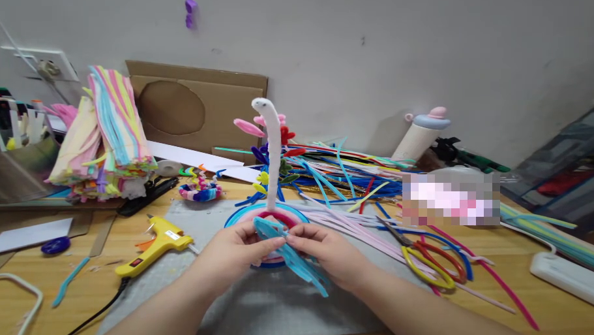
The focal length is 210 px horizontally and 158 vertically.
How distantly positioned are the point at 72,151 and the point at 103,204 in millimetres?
148

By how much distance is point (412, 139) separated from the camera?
0.60 m

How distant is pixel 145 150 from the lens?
1.211ft

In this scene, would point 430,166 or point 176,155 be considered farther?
point 430,166

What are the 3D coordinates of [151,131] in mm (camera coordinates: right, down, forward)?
(-378, -121, 514)

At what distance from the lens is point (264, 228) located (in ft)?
0.83

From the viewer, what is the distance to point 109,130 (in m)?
0.36

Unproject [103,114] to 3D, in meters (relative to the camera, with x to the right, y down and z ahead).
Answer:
(-0.375, -0.134, 0.378)

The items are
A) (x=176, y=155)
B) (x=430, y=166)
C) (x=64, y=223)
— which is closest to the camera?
(x=64, y=223)

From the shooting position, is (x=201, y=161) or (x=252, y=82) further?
(x=201, y=161)

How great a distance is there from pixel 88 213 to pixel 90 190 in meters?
0.10

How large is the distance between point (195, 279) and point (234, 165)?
0.40 meters

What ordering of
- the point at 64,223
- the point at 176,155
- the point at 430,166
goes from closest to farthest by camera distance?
the point at 64,223, the point at 176,155, the point at 430,166

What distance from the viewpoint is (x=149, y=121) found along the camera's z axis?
499 millimetres

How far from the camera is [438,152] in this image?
0.63 m

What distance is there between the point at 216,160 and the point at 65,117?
338 mm

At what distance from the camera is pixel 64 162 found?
300 millimetres

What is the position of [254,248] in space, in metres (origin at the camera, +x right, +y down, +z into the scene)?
(-0.050, 0.123, 0.225)

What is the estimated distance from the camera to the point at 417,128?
590 mm

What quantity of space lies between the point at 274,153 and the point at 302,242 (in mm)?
161

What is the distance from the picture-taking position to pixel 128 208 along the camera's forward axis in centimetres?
37.3

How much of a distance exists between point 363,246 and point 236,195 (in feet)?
0.97

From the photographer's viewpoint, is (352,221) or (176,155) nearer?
(352,221)
